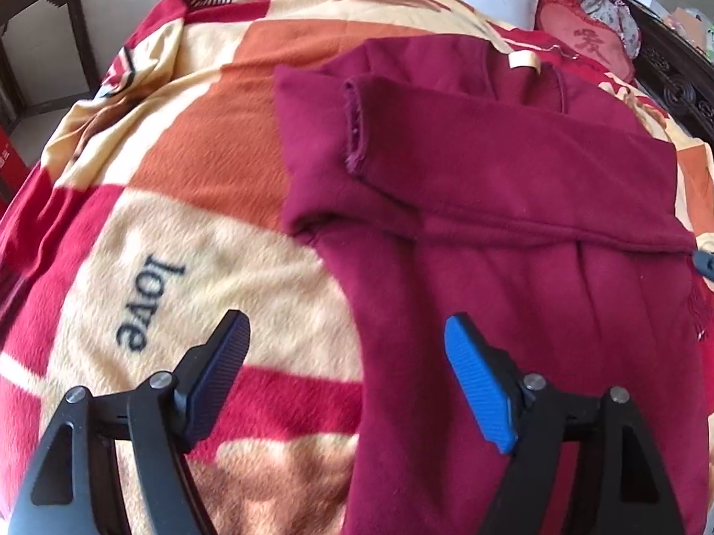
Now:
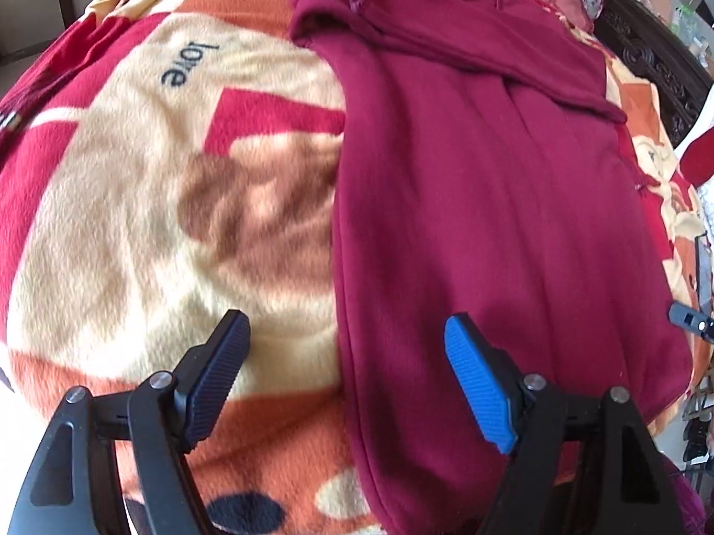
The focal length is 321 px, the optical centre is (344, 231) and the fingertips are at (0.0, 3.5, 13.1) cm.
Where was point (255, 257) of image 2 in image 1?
out of view
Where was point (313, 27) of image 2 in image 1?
[317, 222]
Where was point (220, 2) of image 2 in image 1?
[187, 164]
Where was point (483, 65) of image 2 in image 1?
[554, 237]
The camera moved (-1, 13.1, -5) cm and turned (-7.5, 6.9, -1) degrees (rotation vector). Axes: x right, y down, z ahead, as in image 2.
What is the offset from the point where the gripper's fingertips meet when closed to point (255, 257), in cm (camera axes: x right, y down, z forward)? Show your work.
Match in image 1: out of view, so can't triangulate
Estimated depth ~ 14.1 cm
Right of the camera = (x - centre x) * depth / focal length = (255 - 344) * 14.1 / 321 = -3.9 cm
Down from the camera = (y - centre y) * depth / focal length = (257 - 231) * 14.1 / 321 = 1.1 cm
Offset = (right, down, depth) - fingertips = (-3.9, 1.1, 14.1) - (0.0, 3.5, 13.1) = (-3.9, -2.4, 1.0) cm
Between the fingers? no
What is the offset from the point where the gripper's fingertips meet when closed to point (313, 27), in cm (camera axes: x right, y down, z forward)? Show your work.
Match in image 1: (317, 222)
Lens distortion: too large to triangulate
Estimated depth ~ 21.3 cm
Right of the camera ~ -2.4 cm
Down from the camera ~ -15.8 cm
Offset = (right, down, depth) - fingertips = (-2.4, -15.8, 21.3) - (0.0, 3.5, 13.1) = (-2.4, -19.3, 8.2) cm
Between the fingers? no
